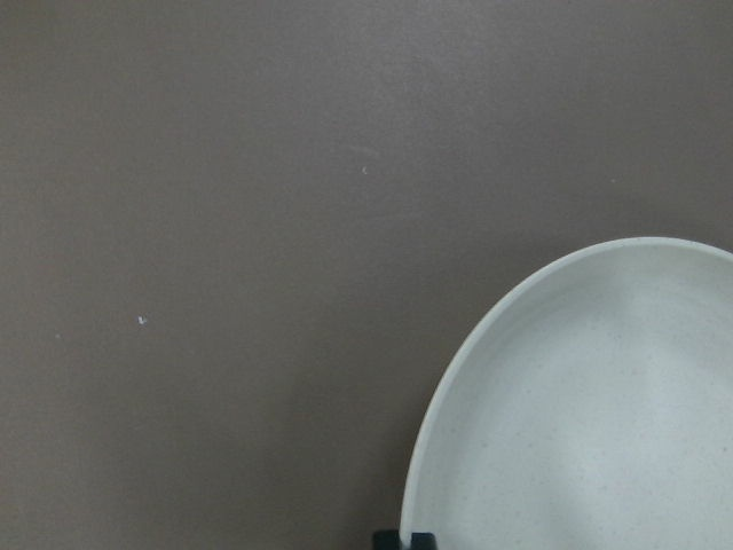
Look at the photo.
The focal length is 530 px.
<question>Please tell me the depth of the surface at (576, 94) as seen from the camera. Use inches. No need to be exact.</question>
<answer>~10 inches</answer>
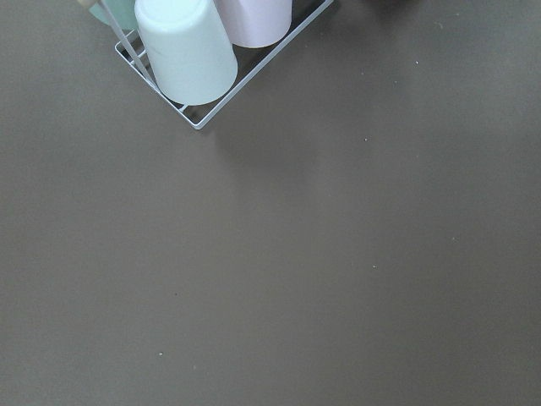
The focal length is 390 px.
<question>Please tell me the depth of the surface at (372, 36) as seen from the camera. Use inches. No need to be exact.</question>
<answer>~18 inches</answer>
